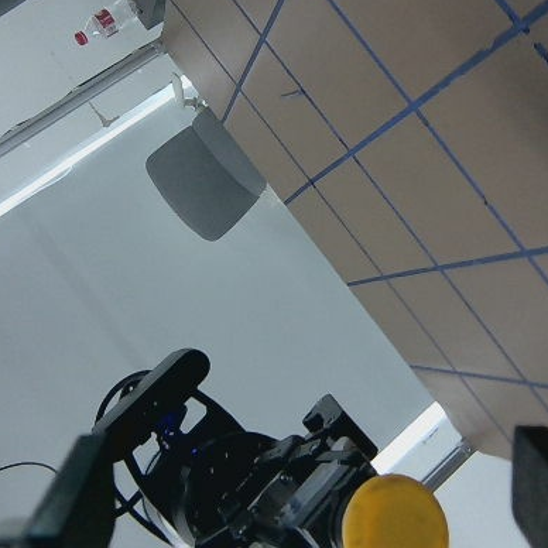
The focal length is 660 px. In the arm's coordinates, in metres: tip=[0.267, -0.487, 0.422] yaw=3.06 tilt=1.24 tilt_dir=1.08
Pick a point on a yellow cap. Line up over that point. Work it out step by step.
Yellow cap: pixel (391, 511)
Going straight down, the gripper lands: right of the image
Error right in the image: about 0.039 m (measured in the arm's xy plane; from this camera angle, the point appears left of the landing spot)
Error up in the image: about -0.130 m
Image right, in the arm's axes = (cos(yaw), sin(yaw)) = (cos(3.06), sin(3.06)) = (-0.997, 0.082)
Image up, in the arm's axes = (-sin(yaw), cos(yaw)) = (-0.082, -0.997)
Move = error right * image right + error up * image up = 0.039 * (-0.997, 0.082) + (-0.130) * (-0.082, -0.997) = (-0.028, 0.133) m
Target = tip + move = (0.267, -0.487) + (-0.028, 0.133) = (0.239, -0.354) m
Distance to move = sqrt((-0.028)^2 + 0.133^2) = 0.136 m
Lined up to begin with (within 0.02 m)? 0.136 >= 0.02, so no
